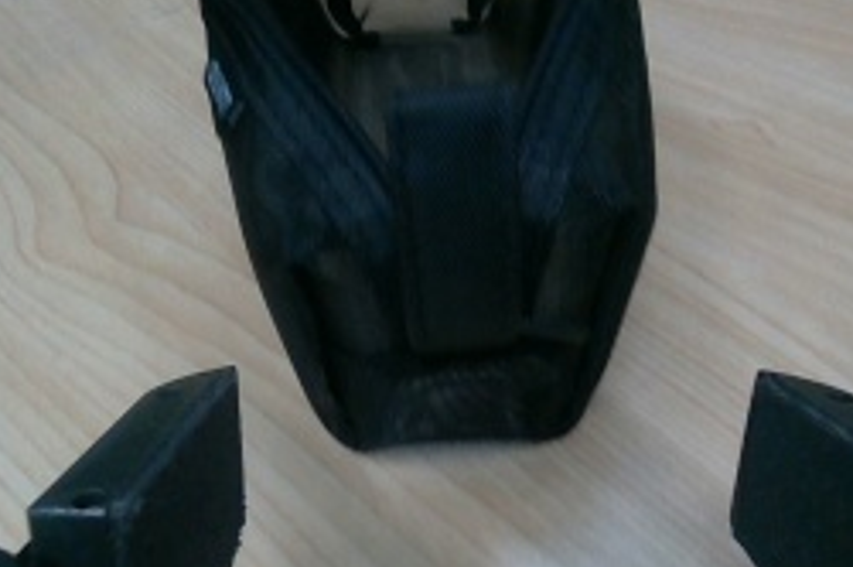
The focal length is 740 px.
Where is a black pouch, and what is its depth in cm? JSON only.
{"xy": [445, 172], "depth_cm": 10.7}
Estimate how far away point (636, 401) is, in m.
0.17
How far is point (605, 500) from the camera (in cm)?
15.5
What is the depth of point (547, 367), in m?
0.14
